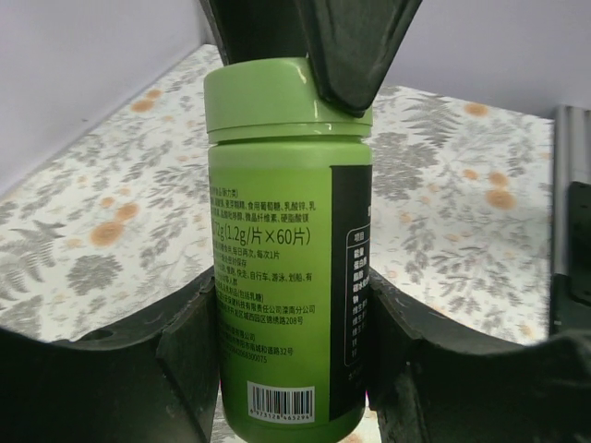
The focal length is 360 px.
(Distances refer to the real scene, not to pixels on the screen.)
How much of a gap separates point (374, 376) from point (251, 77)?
9.4 centimetres

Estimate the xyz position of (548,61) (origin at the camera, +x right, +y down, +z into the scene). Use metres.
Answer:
(0.423, -0.275, 0.599)

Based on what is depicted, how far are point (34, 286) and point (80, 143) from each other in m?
0.268

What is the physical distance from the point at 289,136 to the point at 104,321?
385 millimetres

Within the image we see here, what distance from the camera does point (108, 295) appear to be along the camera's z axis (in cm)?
40.9

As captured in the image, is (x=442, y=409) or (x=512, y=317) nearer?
(x=442, y=409)

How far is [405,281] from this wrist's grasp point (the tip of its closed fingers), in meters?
0.300

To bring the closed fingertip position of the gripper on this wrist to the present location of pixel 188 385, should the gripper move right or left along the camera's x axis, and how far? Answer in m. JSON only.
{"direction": "left", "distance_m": 0.025}

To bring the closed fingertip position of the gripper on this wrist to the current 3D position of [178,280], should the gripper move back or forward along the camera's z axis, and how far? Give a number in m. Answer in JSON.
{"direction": "forward", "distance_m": 0.272}

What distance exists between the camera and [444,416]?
0.209ft

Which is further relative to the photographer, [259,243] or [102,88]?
[102,88]

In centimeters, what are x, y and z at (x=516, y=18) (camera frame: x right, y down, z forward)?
(35.5, -33.3, 57.5)

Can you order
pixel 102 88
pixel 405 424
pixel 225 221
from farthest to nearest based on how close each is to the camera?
1. pixel 102 88
2. pixel 225 221
3. pixel 405 424

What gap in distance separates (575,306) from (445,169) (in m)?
0.241

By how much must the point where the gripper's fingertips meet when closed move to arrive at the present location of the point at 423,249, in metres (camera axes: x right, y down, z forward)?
(0.158, 0.011, 0.295)

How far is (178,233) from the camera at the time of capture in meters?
0.464

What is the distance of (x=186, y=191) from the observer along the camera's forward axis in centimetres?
51.2

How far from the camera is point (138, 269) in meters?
0.430

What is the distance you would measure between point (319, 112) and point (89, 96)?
2.174ft

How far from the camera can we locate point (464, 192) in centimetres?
50.6

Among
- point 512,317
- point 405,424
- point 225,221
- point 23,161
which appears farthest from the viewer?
point 23,161

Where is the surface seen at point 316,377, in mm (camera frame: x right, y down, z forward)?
(5, 43, 101)

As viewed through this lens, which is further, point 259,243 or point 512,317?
point 512,317

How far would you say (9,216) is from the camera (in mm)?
485

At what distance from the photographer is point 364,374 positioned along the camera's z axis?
114mm

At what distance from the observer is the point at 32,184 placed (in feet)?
1.723

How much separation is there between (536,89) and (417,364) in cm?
74.3
